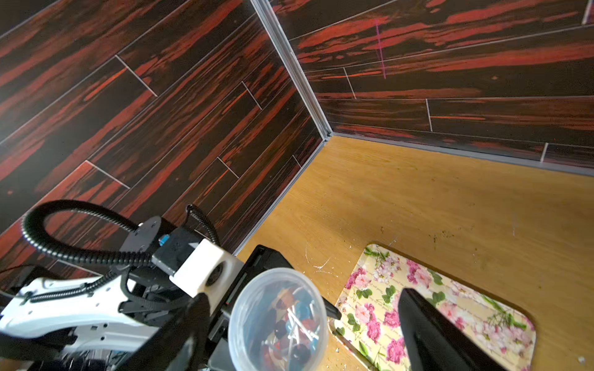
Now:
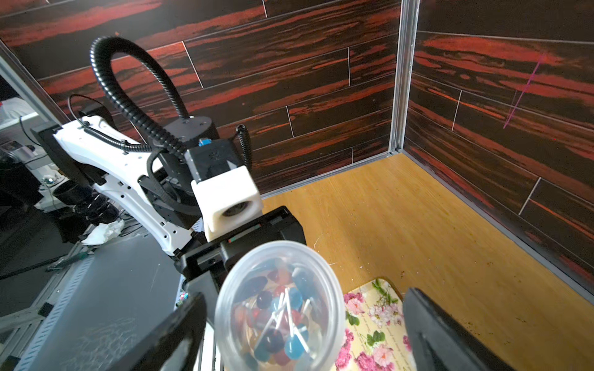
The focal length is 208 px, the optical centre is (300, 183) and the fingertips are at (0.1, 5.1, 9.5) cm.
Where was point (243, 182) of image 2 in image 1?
[209, 251]
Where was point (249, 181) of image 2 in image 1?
[214, 247]
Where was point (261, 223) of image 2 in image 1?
[246, 271]
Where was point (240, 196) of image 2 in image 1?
[213, 264]
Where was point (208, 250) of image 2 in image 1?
[214, 323]
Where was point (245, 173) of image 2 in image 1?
[208, 244]
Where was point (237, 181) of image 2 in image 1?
[204, 253]
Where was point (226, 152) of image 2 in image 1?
[185, 237]
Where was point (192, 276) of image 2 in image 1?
[210, 353]
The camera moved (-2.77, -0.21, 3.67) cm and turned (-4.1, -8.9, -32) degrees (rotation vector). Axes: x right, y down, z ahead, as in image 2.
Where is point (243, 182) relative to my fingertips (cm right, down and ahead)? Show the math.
Same point in image 1: (209, 251)
Lens distortion: small, but non-square pixels can throw off triangulation
Depth by eye ~ 12.9 cm
Right of the camera = (x - centre x) * depth / focal length = (243 - 300) * 12.9 / 208 = -3.5 cm
Down from the camera = (y - centre y) * depth / focal length = (182 - 183) * 12.9 / 208 = -0.1 cm
From the fingertips = (right, down, depth) - fingertips = (-3.5, -0.1, 12.9) - (0.1, 5.1, 9.5) = (-3.6, -5.2, 3.4) cm
Would closing now pinch that exact spot? no
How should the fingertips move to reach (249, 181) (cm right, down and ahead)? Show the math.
Same point in image 1: (214, 247)
Lens distortion: small, but non-square pixels can throw off triangulation
Depth by eye ~ 13.1 cm
Right of the camera = (x - centre x) * depth / focal length = (249 - 300) * 13.1 / 208 = -3.2 cm
Down from the camera = (y - centre y) * depth / focal length = (181 - 183) * 13.1 / 208 = -0.1 cm
From the fingertips = (right, down, depth) - fingertips = (-3.2, -0.1, 13.1) - (0.1, 5.1, 9.5) = (-3.3, -5.2, 3.6) cm
Would closing now pinch that exact spot? no
